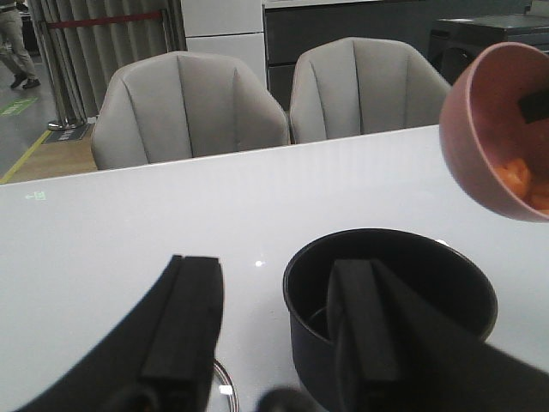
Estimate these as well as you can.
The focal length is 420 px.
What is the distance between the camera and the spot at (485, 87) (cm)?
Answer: It's roughly 32.9 centimetres from the lens.
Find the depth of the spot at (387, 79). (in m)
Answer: 1.214 metres.
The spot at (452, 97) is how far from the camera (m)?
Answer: 0.295 metres from the camera.
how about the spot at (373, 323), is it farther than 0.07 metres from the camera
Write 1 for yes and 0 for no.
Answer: 1
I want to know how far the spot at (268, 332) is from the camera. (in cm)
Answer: Looks like 42.4 centimetres.
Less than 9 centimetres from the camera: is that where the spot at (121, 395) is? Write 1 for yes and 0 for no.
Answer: 1
